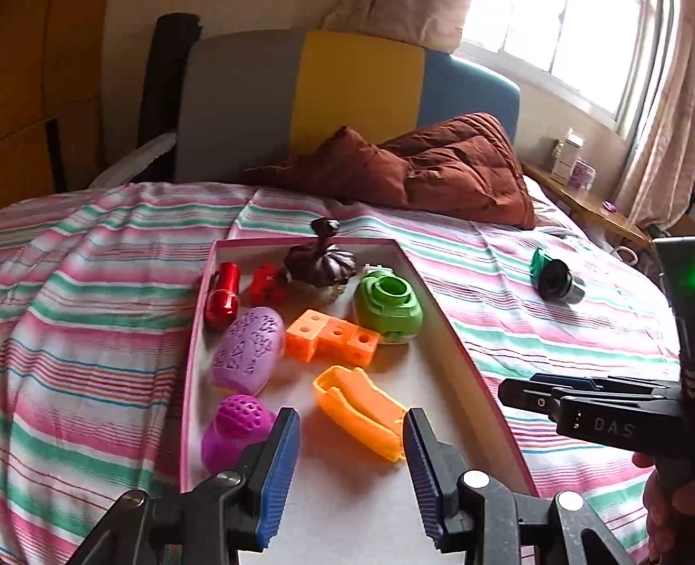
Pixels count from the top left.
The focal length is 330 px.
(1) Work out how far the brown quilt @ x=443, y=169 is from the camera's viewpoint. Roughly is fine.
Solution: 52 centimeters
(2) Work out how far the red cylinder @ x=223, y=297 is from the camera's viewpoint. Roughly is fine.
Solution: 24 centimeters
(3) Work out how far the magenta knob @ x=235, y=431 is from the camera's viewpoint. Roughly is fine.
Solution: 14 centimeters
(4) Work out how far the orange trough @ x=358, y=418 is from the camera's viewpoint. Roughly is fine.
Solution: 17 centimeters
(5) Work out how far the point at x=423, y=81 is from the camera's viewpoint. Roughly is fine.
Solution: 87 centimeters
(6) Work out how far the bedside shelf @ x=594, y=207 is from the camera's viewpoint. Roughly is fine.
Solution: 94 centimeters
